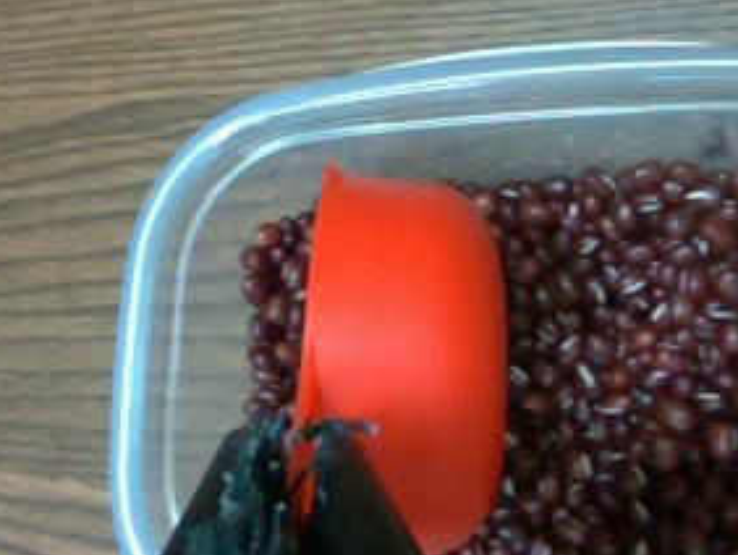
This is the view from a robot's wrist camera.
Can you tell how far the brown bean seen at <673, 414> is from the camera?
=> ~17.7 centimeters
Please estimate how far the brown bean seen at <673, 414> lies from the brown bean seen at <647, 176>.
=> ~5.0 centimeters
